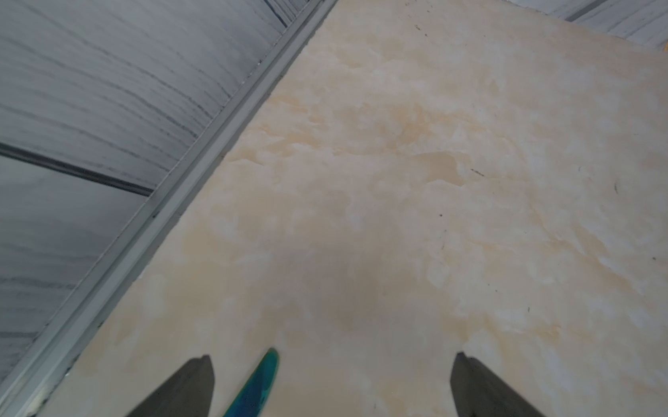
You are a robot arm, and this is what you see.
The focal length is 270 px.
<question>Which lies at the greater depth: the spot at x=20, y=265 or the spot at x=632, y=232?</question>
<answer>the spot at x=632, y=232</answer>
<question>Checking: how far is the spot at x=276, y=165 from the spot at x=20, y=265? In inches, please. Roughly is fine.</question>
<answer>My estimate is 7 inches.</answer>
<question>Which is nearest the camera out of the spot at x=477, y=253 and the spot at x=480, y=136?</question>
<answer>Closer: the spot at x=477, y=253</answer>
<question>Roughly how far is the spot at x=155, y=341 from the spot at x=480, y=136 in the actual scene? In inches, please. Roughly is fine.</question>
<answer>My estimate is 10 inches.</answer>
